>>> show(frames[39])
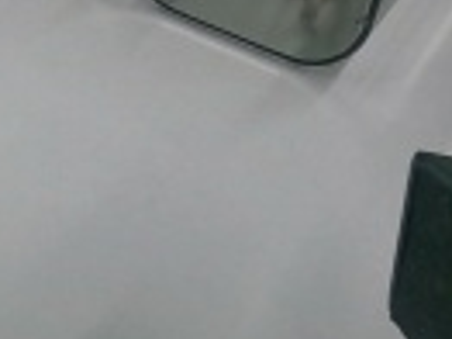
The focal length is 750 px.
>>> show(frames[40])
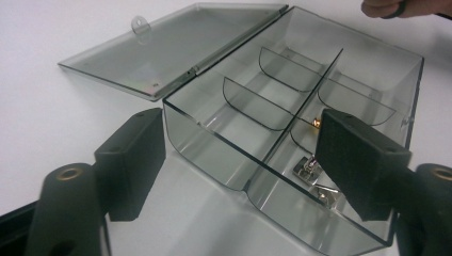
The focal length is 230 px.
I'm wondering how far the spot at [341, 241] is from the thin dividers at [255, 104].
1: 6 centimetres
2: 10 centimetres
2
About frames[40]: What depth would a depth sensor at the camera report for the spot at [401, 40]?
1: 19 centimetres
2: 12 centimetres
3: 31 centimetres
3
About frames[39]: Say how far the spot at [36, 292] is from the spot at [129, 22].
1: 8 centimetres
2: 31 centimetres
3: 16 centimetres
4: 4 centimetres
1
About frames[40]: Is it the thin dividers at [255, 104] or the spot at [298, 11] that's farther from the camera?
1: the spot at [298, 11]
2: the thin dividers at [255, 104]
1
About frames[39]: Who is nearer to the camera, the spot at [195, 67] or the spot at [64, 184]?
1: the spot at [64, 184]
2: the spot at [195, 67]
1
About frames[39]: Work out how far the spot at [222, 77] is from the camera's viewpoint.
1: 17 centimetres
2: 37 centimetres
1
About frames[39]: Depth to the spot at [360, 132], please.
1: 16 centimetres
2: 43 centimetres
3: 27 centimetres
1
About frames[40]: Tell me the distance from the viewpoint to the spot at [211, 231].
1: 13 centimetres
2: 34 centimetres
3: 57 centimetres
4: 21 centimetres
1
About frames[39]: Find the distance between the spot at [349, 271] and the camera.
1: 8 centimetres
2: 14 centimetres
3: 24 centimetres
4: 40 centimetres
2
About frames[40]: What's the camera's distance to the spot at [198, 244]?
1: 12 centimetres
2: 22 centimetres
1
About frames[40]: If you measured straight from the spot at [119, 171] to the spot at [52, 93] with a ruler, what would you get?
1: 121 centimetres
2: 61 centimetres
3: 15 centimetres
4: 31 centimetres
3
